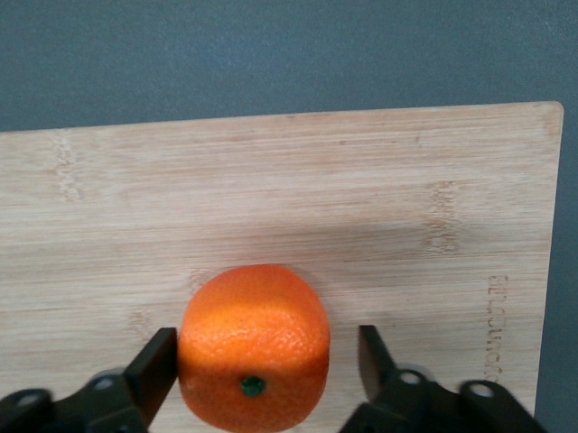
**Tell me the horizontal and vertical moves to align the end effector with the orange. Tell me briefly.**
3 millimeters left and 20 millimeters up should do it.

**What's the image-vertical offset of the board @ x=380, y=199 from the gripper's line in the wrist camera? Tell me briefly.**
Jog 71 millimeters up.

**Quick check: fingertips to the board, along the approach axis, how far? Tell me briefly.**
Around 13 millimeters forward.

**On which side, left or right, of the fingers is the board? Tell me briefly.**
The board? right.

**How far from the camera would you say the orange is? Tell me briefly.**
The camera is 126 millimeters from the orange.

